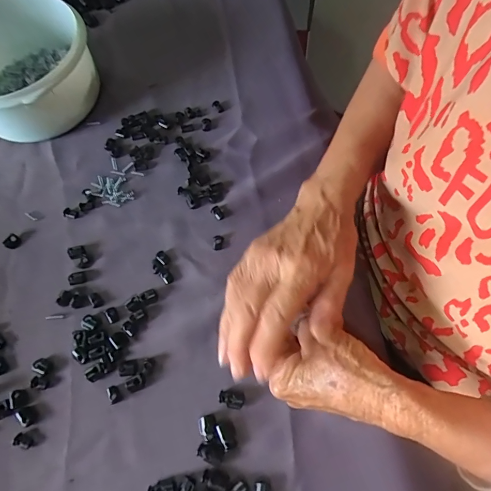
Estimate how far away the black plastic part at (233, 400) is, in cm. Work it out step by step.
Endpoints: (218, 399), (245, 399)
Real size ≈ 2.2 cm
Apparent size = 245 - 218 = 27 px
Focal length ≈ 370 px
Distance = focal length * real size / apparent size = 370 * 2.2 / 27 = 30.1 cm
